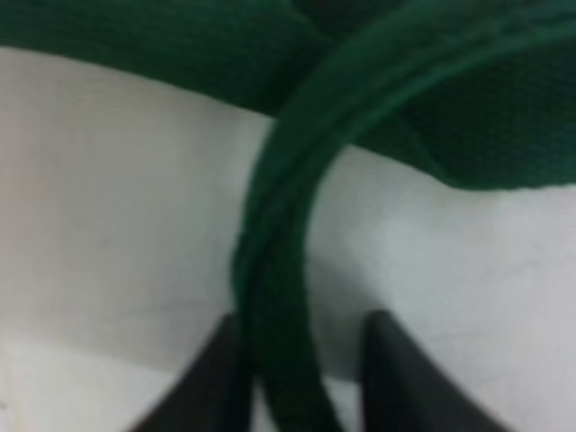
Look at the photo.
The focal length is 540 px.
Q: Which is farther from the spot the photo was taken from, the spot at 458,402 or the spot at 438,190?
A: spot at 438,190
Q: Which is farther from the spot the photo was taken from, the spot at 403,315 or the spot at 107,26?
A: spot at 403,315
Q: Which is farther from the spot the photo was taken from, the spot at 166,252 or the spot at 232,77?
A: spot at 166,252
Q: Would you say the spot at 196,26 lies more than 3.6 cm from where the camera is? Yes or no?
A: Yes.
